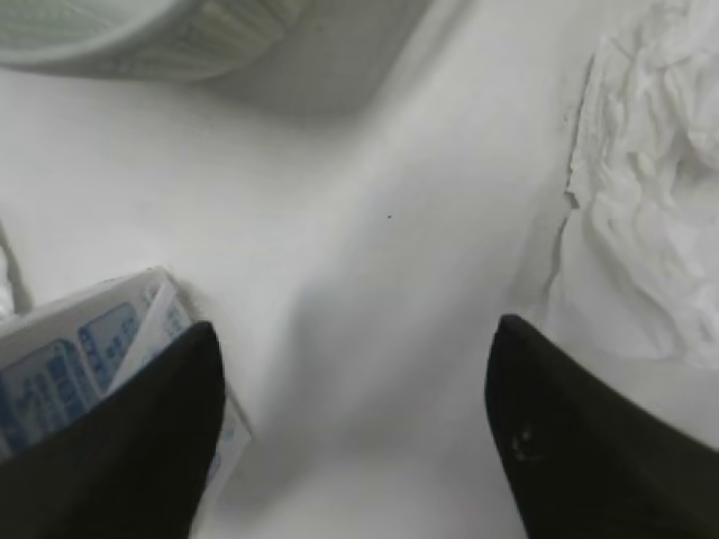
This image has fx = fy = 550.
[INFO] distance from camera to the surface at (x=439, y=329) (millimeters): 167
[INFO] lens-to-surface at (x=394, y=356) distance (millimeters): 170
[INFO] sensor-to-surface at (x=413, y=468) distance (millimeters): 175
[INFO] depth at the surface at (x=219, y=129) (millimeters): 163
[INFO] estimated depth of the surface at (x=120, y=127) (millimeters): 166
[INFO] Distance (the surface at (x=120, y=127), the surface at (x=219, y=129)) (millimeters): 30
